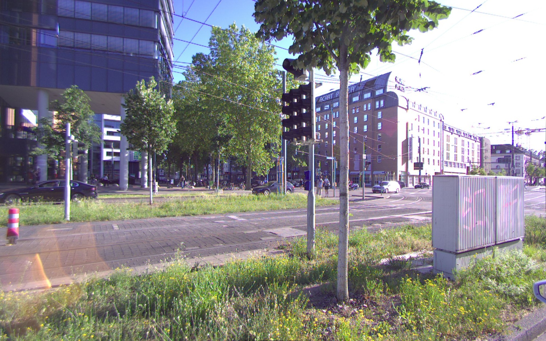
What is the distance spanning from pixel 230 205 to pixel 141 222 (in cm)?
596

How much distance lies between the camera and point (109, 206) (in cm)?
1284

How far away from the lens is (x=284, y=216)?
1145 centimetres

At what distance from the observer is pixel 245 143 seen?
1535 inches

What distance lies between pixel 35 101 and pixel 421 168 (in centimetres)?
8358

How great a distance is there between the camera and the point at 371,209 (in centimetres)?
1438

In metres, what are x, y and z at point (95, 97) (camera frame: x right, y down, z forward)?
(-20.27, -8.16, 31.60)

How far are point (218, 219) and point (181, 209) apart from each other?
2.75 meters

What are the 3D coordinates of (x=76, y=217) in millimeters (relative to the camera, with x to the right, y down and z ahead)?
(-7286, 1574, 10265)

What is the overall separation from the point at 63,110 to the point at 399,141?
67.8 meters

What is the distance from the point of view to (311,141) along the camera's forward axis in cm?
582

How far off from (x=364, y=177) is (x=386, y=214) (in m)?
66.5

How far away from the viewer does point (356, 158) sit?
72881 mm

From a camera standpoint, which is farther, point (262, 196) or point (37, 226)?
point (262, 196)

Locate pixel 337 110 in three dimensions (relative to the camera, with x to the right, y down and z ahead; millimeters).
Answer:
(714, -684, 3198)

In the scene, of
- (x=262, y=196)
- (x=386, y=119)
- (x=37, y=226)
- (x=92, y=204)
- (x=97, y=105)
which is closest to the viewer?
(x=37, y=226)

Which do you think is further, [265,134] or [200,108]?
[265,134]

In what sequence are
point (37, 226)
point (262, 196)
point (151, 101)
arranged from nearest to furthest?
point (37, 226) → point (151, 101) → point (262, 196)

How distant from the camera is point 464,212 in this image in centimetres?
413

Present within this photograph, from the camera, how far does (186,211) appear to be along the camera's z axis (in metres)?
12.3

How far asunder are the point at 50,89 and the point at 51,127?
11808 mm

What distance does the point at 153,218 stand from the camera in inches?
420

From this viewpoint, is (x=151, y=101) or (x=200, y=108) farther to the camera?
(x=200, y=108)
